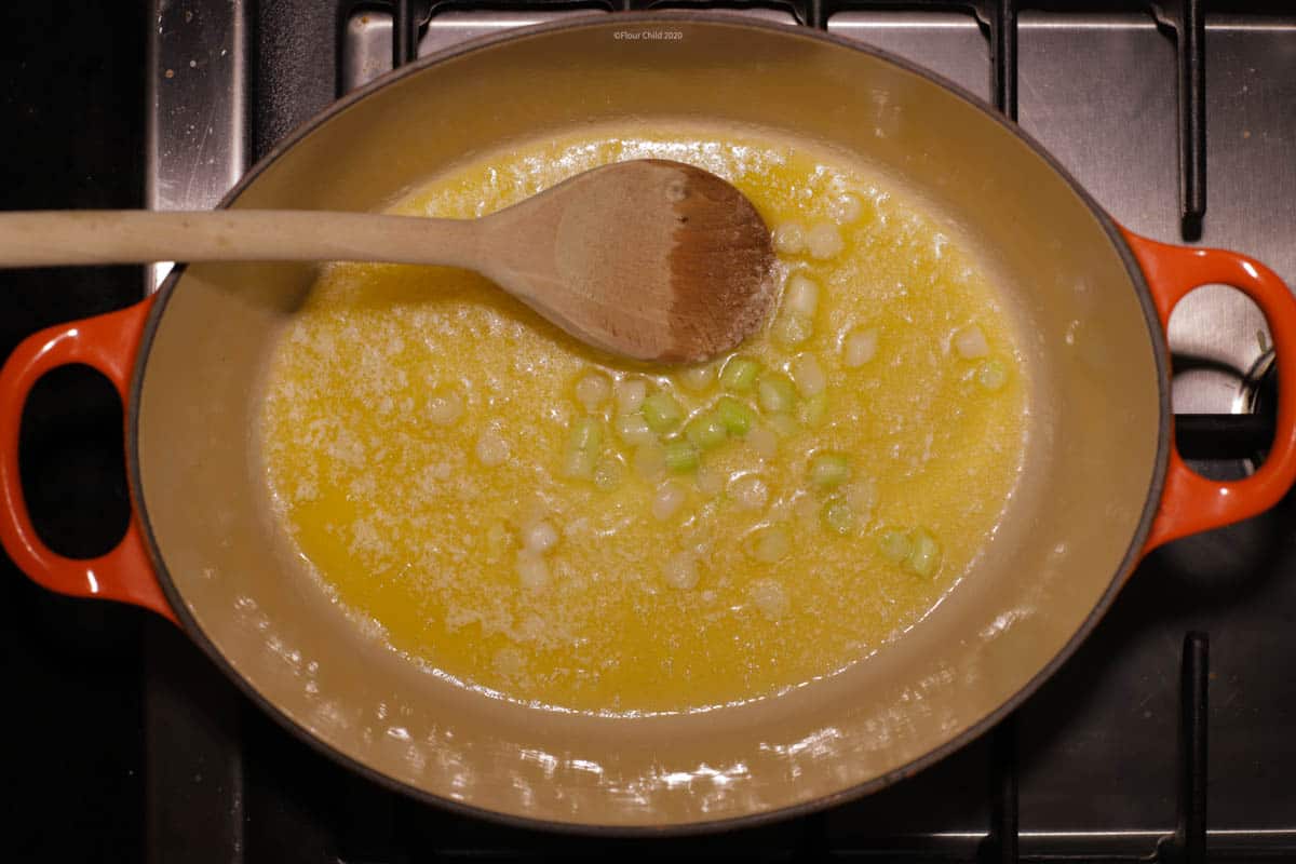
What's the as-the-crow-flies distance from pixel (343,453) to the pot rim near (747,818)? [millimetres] 174mm.
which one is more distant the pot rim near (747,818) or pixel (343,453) Pixel (343,453).
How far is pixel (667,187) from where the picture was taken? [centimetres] 42.3cm.
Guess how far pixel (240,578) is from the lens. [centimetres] 43.6cm.
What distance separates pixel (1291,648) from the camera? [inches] 17.1in.
